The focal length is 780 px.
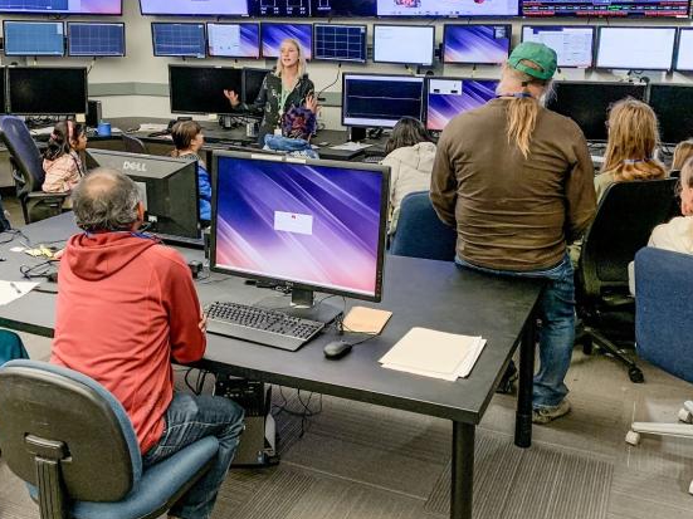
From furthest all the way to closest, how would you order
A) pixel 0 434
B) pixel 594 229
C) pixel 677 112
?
pixel 677 112
pixel 594 229
pixel 0 434

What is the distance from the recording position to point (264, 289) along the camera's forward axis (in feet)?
7.87

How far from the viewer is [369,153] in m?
4.74

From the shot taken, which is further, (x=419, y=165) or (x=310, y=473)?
(x=419, y=165)

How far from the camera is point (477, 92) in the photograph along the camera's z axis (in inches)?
188

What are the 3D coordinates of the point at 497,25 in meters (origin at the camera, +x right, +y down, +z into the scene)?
(0.96, -1.49, 4.95)

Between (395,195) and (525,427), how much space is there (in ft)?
3.75

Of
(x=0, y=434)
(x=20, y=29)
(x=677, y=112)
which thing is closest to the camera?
(x=0, y=434)

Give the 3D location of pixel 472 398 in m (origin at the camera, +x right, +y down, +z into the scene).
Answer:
(0.27, 0.30, 1.72)

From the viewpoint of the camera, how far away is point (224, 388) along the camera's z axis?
8.20 ft

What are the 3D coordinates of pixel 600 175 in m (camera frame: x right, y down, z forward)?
(1.05, -0.35, 3.29)

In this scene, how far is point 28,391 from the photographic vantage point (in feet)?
5.09

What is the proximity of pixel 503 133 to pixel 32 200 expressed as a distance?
9.66 ft

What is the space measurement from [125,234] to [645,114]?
7.43 ft

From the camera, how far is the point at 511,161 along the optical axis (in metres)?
2.41

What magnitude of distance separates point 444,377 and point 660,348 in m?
1.02

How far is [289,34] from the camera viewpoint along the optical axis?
5608 mm

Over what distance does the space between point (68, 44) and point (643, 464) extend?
5077 millimetres

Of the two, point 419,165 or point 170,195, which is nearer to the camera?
point 170,195

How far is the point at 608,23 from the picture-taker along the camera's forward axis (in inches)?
188

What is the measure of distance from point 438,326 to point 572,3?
332 centimetres

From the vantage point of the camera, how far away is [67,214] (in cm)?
326

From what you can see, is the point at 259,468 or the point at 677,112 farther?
the point at 677,112
